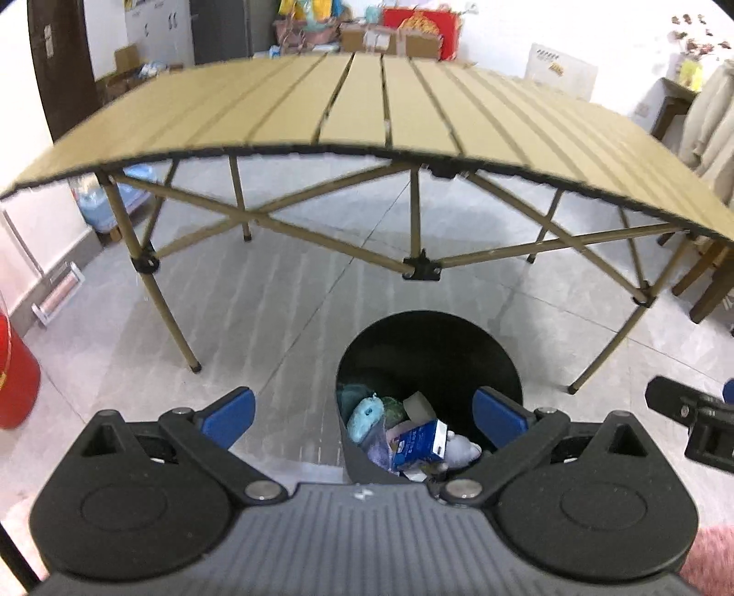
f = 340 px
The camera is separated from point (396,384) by 57cm.
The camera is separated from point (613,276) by 40cm.
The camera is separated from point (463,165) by 25cm.
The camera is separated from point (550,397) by 66cm.
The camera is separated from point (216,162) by 125cm.
